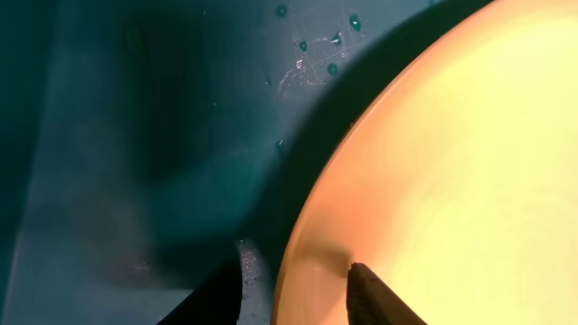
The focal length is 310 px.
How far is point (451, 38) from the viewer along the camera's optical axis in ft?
0.283

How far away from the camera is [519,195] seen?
105 mm

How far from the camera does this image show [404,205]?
9.8 centimetres

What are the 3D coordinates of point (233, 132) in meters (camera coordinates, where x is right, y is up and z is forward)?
(-0.015, 0.008, 0.084)

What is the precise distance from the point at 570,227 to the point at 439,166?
0.066 m

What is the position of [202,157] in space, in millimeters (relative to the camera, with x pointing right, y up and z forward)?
(-23, 1, 84)

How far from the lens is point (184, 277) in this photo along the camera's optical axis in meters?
0.092

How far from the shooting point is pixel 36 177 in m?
0.078

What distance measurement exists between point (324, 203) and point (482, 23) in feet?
0.223

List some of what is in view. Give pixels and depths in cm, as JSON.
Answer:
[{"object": "pale yellow plate", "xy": [466, 185], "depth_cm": 10.0}, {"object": "turquoise tray", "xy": [128, 137], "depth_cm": 7.9}]

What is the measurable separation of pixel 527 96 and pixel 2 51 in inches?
5.50

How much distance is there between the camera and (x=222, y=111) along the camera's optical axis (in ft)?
0.269

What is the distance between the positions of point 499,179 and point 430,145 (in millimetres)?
30

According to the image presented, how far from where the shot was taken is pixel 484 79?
0.092 metres

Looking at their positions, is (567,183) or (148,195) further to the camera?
(567,183)

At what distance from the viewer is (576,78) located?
0.322 feet

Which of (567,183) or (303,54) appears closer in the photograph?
(303,54)
